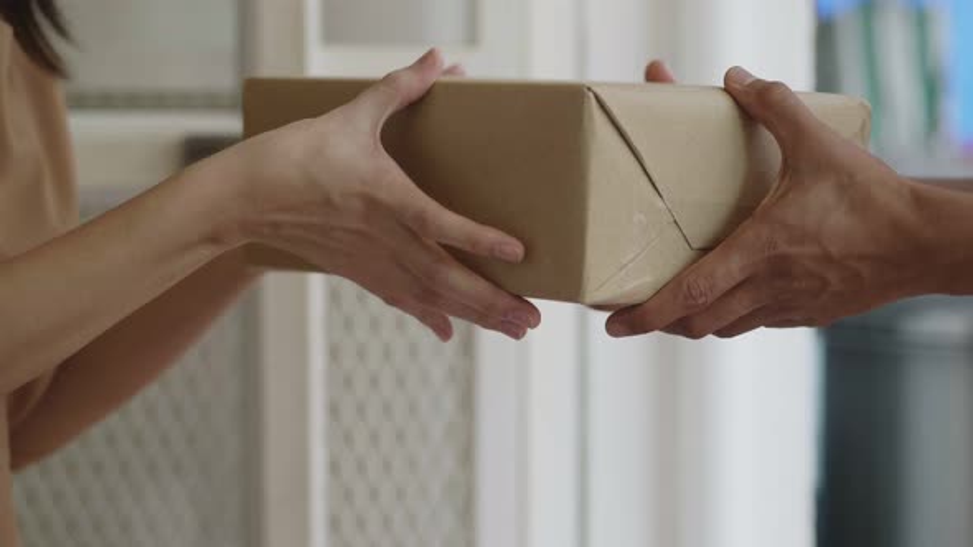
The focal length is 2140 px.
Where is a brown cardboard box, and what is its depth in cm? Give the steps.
Pixel: (571, 173)
Edge pixels: (249, 134), (863, 144)
Apparent size = √((863 - 249)² + (144 - 134)²) = 614 px
Real size ≈ 34.0 cm
Depth = focal length × real size / apparent size = 2140 × 34.0 / 614 = 118.5 cm
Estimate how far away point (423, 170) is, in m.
1.225
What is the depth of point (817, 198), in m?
1.208
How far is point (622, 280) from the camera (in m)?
1.186
